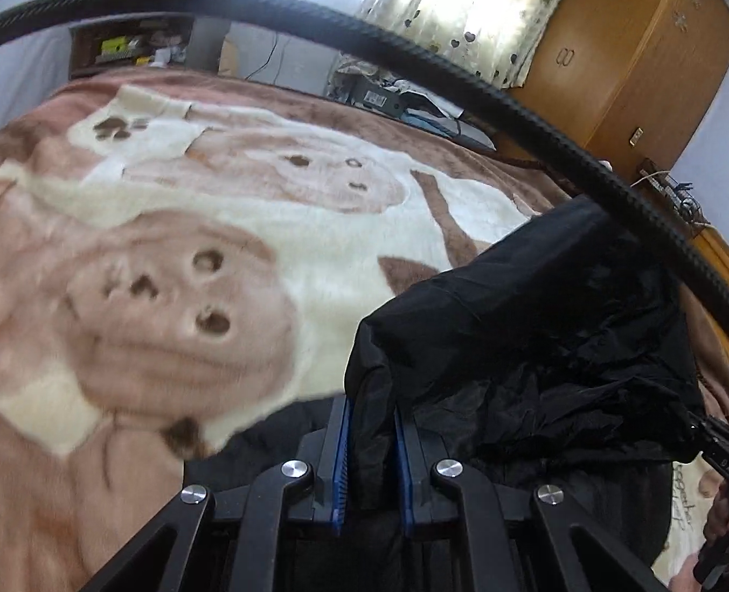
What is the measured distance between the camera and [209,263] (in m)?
0.310

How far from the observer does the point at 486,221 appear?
0.632 metres

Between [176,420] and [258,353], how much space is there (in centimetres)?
9.1

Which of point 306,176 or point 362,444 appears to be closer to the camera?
point 362,444

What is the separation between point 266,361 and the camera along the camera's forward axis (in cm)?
26.6

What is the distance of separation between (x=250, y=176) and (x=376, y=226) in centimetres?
20.3

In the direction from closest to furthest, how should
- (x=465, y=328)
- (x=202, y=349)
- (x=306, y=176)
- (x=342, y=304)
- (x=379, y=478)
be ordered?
1. (x=379, y=478)
2. (x=465, y=328)
3. (x=202, y=349)
4. (x=342, y=304)
5. (x=306, y=176)

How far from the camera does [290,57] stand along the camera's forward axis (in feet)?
4.365

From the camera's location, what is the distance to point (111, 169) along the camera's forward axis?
13.76 inches

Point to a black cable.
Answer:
(431, 57)

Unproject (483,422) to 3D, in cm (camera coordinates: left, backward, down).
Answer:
(-6.2, -15.7, 6.5)

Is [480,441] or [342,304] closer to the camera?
[480,441]

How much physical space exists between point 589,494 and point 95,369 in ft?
1.186

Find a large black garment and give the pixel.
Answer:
(539, 329)

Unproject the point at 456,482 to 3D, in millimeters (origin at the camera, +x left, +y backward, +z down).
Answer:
(-21, -65, 43)

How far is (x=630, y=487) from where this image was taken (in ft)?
0.479

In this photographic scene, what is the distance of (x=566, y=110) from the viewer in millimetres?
1006

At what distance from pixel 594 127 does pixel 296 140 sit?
1035 mm

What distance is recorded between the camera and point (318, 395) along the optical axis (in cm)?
26.7
